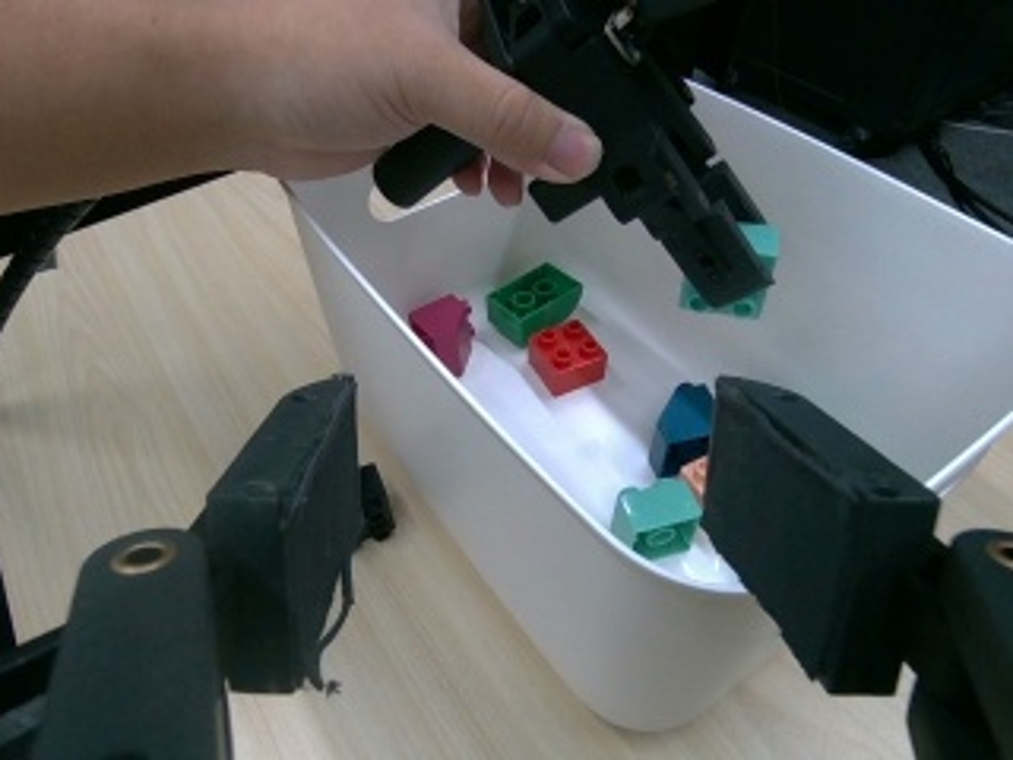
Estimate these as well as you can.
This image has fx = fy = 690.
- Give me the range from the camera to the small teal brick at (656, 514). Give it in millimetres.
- roughly 287 millimetres
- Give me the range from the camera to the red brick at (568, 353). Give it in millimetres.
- roughly 363 millimetres
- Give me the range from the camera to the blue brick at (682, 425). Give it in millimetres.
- roughly 317 millimetres
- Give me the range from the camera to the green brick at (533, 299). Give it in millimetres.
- roughly 391 millimetres
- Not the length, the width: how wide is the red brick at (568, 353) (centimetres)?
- roughly 3.6 centimetres
